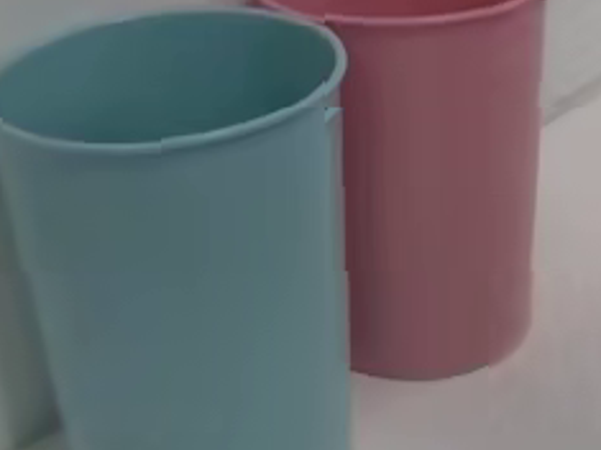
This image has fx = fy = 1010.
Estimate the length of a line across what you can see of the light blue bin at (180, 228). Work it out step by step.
Physical size: about 14.4 cm
Edge pixels: (29, 283), (343, 278)
Size in pixels = sqrt((343 - 29)^2 + (283 - 278)^2) = 314 px
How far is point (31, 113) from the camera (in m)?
0.49
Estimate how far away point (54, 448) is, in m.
0.56
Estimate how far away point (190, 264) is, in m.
0.41
